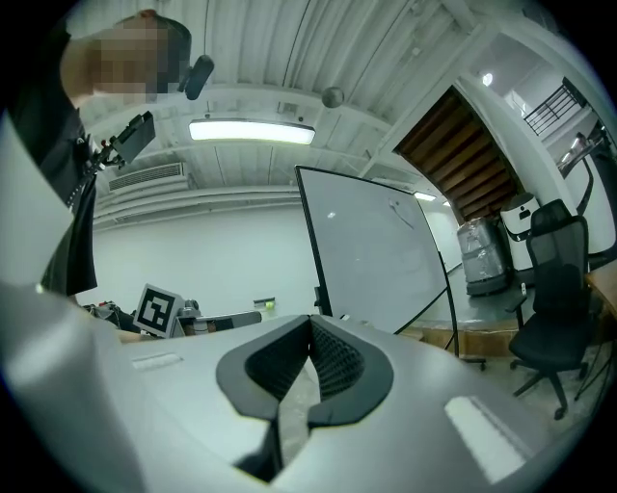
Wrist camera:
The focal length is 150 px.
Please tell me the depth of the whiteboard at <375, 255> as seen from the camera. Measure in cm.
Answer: 69.8 centimeters
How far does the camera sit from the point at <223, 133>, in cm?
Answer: 103.1 centimeters
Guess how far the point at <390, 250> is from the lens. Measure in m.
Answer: 0.762 meters
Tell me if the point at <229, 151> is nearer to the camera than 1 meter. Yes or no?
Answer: No
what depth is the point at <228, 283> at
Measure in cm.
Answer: 195.7 centimeters
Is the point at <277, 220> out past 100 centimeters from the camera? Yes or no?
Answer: Yes
